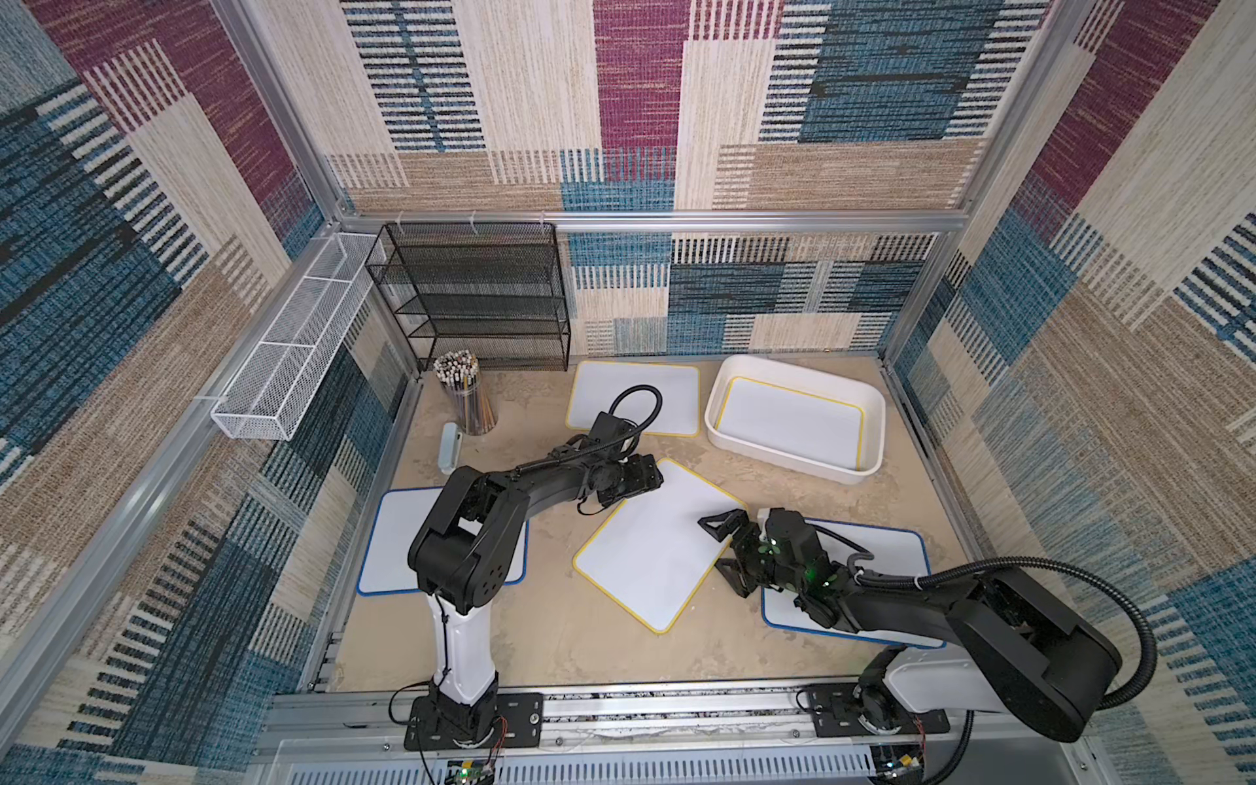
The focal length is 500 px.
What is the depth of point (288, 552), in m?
0.821
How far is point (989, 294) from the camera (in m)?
0.920
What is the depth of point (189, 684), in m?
0.633
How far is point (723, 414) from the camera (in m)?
1.114
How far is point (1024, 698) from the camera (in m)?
0.439
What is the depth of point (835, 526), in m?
0.948
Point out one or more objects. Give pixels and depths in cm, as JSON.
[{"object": "black mesh shelf rack", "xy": [492, 290], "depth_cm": 111.5}, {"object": "white wire basket", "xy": [267, 398], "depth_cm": 71.5}, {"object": "pencil cup holder", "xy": [457, 371], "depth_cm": 95.9}]
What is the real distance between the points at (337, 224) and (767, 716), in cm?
113.8
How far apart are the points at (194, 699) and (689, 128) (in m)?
1.098
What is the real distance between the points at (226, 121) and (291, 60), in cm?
14.9
